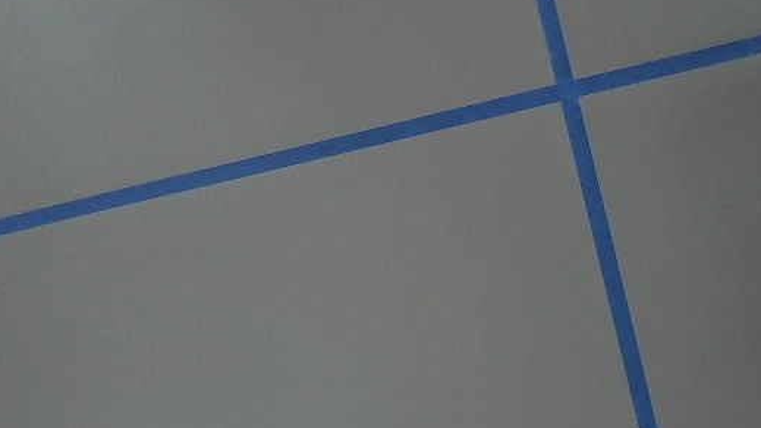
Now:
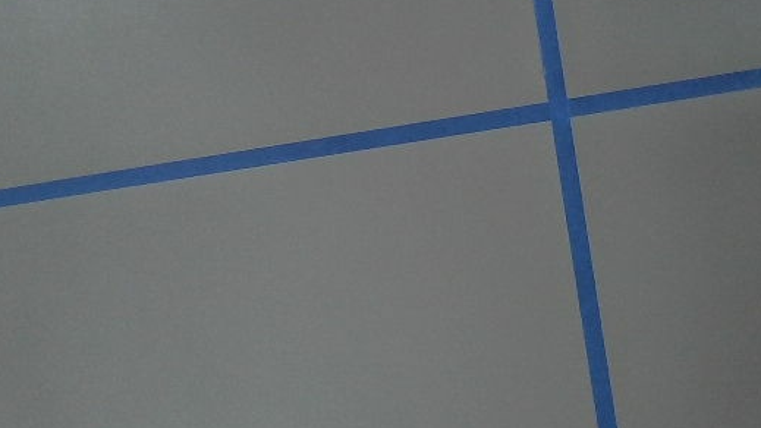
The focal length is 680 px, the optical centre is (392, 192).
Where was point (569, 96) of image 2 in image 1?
[575, 77]
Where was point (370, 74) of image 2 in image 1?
[386, 71]
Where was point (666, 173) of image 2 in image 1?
[673, 142]
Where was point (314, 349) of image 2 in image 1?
[353, 336]
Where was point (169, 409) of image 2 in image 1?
[219, 404]
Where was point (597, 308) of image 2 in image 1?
[618, 275]
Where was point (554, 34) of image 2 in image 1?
[557, 20]
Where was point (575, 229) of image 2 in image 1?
[591, 202]
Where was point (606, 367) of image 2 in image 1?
[631, 330]
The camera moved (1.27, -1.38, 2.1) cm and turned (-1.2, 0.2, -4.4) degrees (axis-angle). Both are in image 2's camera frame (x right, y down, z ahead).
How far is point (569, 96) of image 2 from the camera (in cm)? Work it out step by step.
Same point in image 1: (575, 77)
Lens distortion: small
Without the rotation = (575, 77) rotated by (1.2, -0.2, 4.4) degrees = (582, 77)
Parallax in y = 77 - 96 = -19 px
Pixels from centre = 77 - 192 = -115 px
Depth = (focal length · move down - pixels from centre · move ahead) / parallax = (680 · (-1.38) - (-115) · 2.1) / (-19) = (-938.4 - (-241.5)) / (-19) = -696.9 / (-19) = 36.7 cm
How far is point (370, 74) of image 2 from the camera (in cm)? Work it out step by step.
Same point in image 1: (386, 71)
Lens distortion: small
Without the rotation = (386, 71) rotated by (1.2, -0.2, 4.4) degrees = (393, 56)
Parallax in x = 393 - 370 = 23 px
Pixels from centre = 393 - 392 = 1 px
Depth = (focal length · move right - pixels from centre · move ahead) / parallax = (680 · 1.27 - 1 · 2.1) / 23 = (863.6 - 2.1) / 23 = 861.5 / 23 = 37.5 cm
